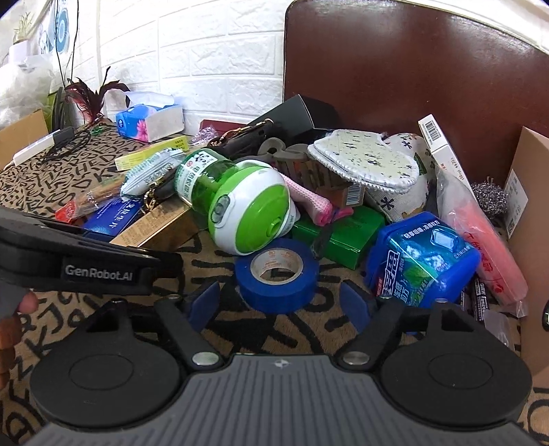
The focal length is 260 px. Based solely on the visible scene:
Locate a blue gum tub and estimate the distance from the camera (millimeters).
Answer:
[420,259], 127 millimeters

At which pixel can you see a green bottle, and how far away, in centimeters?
[237,206], 14.1 centimeters

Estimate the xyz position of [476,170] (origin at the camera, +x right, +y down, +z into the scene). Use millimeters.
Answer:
(264, -71, 270)

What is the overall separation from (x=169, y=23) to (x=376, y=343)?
2.017 feet

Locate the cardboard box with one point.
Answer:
(530, 213)

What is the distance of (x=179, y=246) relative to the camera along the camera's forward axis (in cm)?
20.6

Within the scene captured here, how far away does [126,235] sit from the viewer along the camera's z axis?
17.6 centimetres

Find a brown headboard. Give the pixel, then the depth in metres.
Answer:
(395, 69), 0.265 metres

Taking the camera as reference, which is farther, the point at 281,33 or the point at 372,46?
the point at 281,33

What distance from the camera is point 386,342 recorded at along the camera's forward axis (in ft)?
0.208

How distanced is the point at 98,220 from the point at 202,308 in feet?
0.625

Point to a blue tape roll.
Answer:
(276, 274)

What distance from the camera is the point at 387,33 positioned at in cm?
24.2

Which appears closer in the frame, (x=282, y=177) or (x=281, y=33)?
(x=282, y=177)

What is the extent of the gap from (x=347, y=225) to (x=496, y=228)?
0.202 metres

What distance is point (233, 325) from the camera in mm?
154

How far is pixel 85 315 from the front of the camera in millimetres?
146

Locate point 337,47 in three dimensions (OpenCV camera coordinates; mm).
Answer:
(76, -240, 286)

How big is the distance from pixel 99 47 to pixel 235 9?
0.555 metres

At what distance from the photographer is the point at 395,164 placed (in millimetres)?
157

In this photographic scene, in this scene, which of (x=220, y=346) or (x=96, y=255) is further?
(x=220, y=346)

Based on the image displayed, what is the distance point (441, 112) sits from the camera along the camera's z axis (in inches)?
10.31
